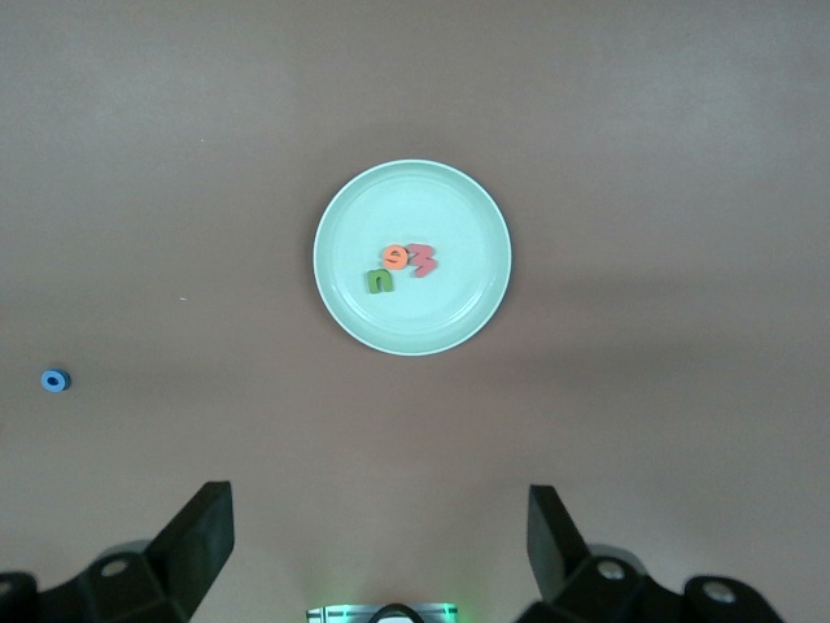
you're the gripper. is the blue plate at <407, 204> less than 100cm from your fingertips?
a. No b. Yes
b. Yes
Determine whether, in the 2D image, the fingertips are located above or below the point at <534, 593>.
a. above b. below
a. above
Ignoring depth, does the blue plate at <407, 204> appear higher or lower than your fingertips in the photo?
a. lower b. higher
b. higher
